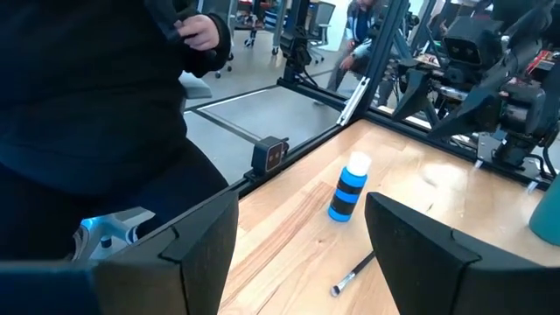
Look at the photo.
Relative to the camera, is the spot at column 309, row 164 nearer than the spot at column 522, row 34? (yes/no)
No
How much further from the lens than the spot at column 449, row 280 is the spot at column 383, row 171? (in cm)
49.4
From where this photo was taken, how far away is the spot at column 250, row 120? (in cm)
263.9
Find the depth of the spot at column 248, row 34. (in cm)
501.6
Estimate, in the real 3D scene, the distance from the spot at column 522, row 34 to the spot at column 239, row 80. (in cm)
342.5
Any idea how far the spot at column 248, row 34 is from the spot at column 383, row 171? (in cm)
501.4
